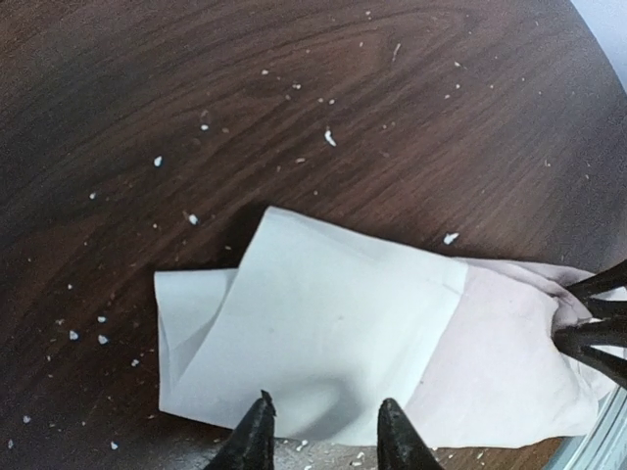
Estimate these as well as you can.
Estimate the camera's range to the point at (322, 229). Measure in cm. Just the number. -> 11.1
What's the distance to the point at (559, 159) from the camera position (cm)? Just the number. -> 17.5
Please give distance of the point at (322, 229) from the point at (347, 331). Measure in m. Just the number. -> 0.035
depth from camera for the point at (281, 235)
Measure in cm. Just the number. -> 10.6
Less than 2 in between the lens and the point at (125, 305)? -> no
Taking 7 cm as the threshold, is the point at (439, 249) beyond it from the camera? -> yes
